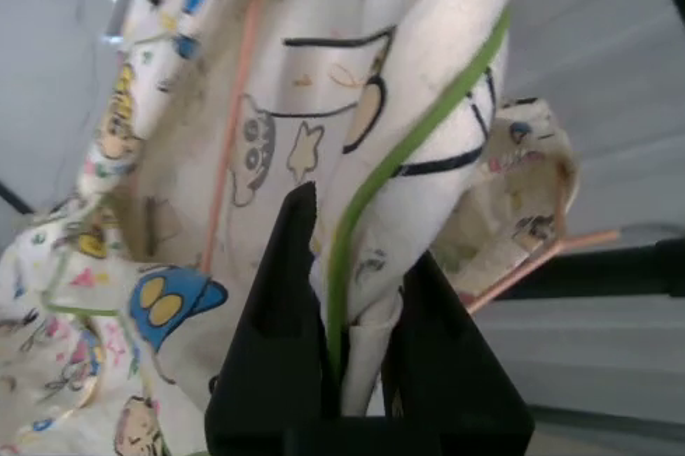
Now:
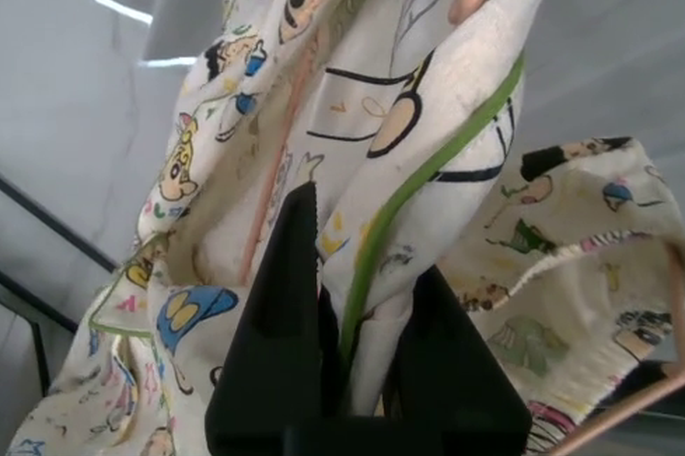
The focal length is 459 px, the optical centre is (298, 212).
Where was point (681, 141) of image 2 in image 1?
[598, 145]
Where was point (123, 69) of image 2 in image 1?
[85, 42]
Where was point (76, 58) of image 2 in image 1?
[36, 24]
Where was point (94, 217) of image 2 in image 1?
[43, 186]
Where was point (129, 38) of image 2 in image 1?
[94, 13]
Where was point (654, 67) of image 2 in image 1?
[578, 74]
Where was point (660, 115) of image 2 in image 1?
[582, 118]
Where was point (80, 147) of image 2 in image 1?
[33, 114]
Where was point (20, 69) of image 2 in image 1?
out of view
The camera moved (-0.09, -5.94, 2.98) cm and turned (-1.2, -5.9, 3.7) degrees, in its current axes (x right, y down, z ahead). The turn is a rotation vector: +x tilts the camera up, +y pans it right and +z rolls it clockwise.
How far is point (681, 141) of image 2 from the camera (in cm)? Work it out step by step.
In image 1: (598, 145)
Lens distortion: too large to triangulate
Depth ≈ 68.8 cm
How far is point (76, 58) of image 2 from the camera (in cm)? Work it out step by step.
In image 1: (36, 24)
Lens distortion: small
With the camera's turn undone = (36, 24) rotated by (1.2, 5.9, -3.7) degrees = (82, 38)
Shift in y = 38 - 58 = -20 px
Pixels from centre = 38 - 212 = -174 px
Depth = (focal length × move down - pixels from centre × move ahead) / shift = (459 × (-5.94) - (-174) × 2.98) / (-20) = (-2726.46 - (-518.52)) / (-20) = -2207.94 / (-20) = 110.4 cm
